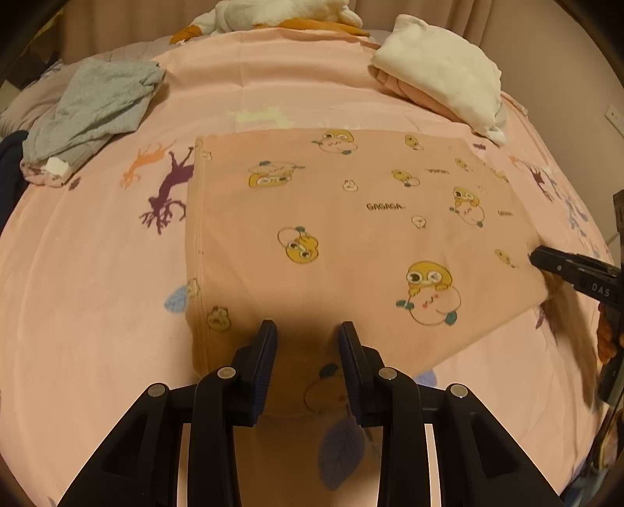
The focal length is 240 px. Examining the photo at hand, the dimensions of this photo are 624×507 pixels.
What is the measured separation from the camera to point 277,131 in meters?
0.23

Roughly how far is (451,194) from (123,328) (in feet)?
0.95

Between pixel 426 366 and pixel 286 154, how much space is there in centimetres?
20.2

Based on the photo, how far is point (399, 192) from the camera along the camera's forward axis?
7.35 inches

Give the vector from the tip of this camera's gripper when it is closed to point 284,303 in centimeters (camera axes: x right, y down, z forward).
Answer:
(-1.4, -1.5, 0.1)

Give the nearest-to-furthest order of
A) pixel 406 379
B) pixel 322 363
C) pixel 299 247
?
pixel 406 379
pixel 322 363
pixel 299 247

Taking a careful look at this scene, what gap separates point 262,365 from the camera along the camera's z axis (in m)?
0.09

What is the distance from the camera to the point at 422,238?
0.531ft

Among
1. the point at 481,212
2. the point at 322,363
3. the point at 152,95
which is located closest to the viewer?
the point at 322,363

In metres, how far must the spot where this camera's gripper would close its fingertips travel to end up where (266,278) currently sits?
0.04

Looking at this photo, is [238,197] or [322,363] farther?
[238,197]

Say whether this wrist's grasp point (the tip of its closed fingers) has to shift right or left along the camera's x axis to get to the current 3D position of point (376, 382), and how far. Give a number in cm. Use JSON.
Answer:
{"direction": "right", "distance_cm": 2.3}

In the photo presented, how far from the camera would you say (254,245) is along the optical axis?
14.8 centimetres

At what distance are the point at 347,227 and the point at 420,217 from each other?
0.07 m

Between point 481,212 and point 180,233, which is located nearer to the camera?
point 180,233

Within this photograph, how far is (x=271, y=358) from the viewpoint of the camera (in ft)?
0.34

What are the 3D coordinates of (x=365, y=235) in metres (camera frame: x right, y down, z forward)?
(0.037, -0.021, 0.158)

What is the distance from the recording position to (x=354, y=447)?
10.0 centimetres

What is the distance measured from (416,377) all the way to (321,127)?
0.27 metres

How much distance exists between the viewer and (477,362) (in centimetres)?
12.7

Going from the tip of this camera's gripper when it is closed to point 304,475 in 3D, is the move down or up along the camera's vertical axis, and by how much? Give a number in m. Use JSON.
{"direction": "down", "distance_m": 0.073}

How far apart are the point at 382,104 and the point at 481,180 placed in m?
0.20

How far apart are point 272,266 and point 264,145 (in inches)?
5.57

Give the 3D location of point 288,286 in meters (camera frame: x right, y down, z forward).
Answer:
(-0.013, 0.011, 0.136)

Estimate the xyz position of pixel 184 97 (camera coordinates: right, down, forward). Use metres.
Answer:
(-0.219, -0.295, 0.297)

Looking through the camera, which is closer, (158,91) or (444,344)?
(444,344)

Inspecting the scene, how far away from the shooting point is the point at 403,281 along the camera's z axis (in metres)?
0.14
